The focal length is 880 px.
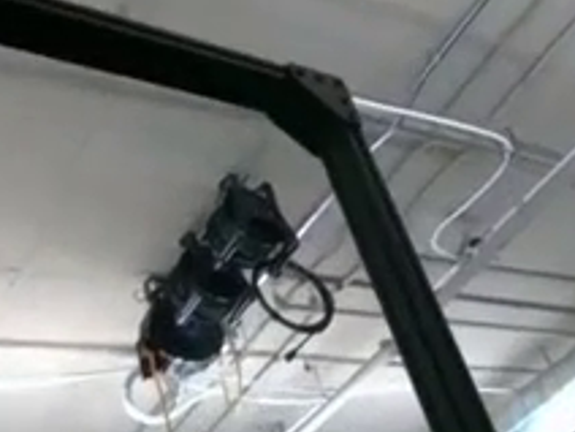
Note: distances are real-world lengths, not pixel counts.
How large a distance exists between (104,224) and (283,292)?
0.78m

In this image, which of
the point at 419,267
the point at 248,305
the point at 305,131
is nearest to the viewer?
the point at 419,267

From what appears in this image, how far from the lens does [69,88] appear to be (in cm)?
279.3

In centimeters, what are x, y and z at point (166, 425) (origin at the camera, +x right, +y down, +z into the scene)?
(-58.6, 102.4, 423.7)

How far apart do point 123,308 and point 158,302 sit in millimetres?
167

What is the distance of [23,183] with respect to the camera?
3.04 meters

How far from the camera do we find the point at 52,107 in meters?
2.83

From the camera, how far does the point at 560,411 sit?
4464 millimetres

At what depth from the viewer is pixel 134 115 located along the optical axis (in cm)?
292.7

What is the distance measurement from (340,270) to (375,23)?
4.271ft

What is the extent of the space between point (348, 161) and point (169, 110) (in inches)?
87.41

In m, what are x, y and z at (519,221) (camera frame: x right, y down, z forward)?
(0.906, 0.025, 3.390)

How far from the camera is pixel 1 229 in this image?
318.6 centimetres

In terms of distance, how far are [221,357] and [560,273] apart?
5.125 feet

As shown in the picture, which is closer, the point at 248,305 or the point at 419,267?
the point at 419,267

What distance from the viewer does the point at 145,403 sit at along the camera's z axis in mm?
4163

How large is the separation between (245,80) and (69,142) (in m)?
2.25

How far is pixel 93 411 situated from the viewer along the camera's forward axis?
4.17m

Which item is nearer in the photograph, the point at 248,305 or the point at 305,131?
the point at 305,131

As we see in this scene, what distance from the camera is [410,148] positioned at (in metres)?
3.04

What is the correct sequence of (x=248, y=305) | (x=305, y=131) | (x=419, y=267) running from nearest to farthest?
1. (x=419, y=267)
2. (x=305, y=131)
3. (x=248, y=305)

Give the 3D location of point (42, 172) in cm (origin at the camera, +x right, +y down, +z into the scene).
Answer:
(-81.7, -13.6, 302.9)
